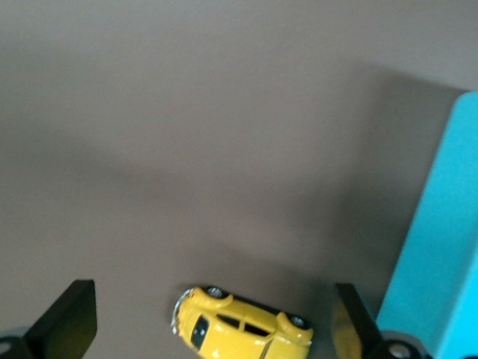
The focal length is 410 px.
gripper advance to level with the car at (x=244, y=331): 5 inches
the car at (x=244, y=331) L/R: Right
up/down move to align with the car at (x=244, y=331) (tool frame): 4 inches down
